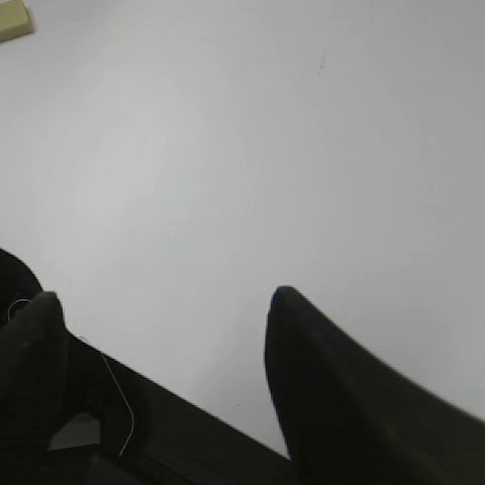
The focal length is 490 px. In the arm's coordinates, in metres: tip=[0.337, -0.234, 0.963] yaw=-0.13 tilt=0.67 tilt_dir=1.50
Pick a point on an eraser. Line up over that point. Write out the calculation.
Eraser: at (4, 20)
Going straight down, the gripper lands at: (176, 339)
Error right in the image ≈ -0.111 m
Error up in the image ≈ 0.208 m
Image right, in the arm's axes = (cos(yaw), sin(yaw)) = (cos(-0.13), sin(-0.13)) = (0.992, -0.130)
Image up, in the arm's axes = (-sin(yaw), cos(yaw)) = (0.130, 0.992)
Move = error right * image right + error up * image up = -0.111 * (0.992, -0.130) + 0.208 * (0.130, 0.992) = (-0.083, 0.221) m
New position = tip + move = (0.337, -0.234) + (-0.083, 0.221) = (0.254, -0.013) m
Distance to move = sqrt((-0.083)^2 + 0.221^2) = 0.236 m
Lined up to begin with (within 0.02 m)? 0.236 >= 0.02, so no
